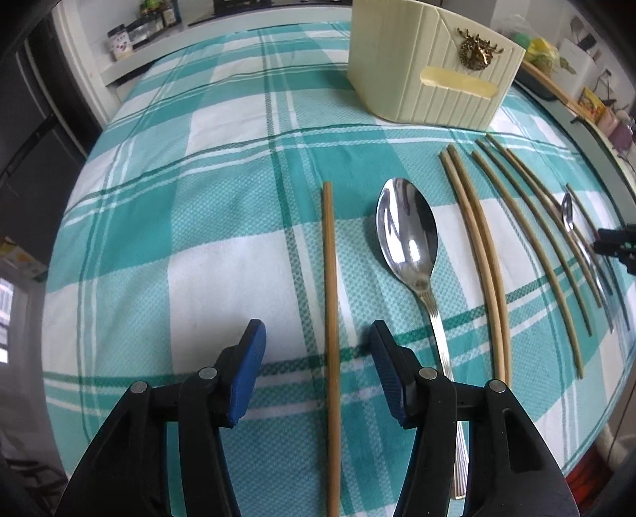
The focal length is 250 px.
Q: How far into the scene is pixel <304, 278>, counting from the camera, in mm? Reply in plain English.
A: Measured from the camera, pixel <304, 278> is 134 millimetres away.
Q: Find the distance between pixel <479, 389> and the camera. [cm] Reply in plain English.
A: The camera sees pixel <479, 389> at a depth of 6.7 centimetres.
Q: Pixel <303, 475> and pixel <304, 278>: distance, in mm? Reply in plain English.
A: The direct distance between pixel <303, 475> and pixel <304, 278> works out to 109 millimetres.
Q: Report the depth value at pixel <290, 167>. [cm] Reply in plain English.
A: In this image, the depth of pixel <290, 167> is roughly 16.8 centimetres.
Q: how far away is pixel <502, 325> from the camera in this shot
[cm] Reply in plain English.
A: The range from the camera to pixel <502, 325> is 11.8 centimetres.
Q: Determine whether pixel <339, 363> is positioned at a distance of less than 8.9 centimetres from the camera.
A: No.
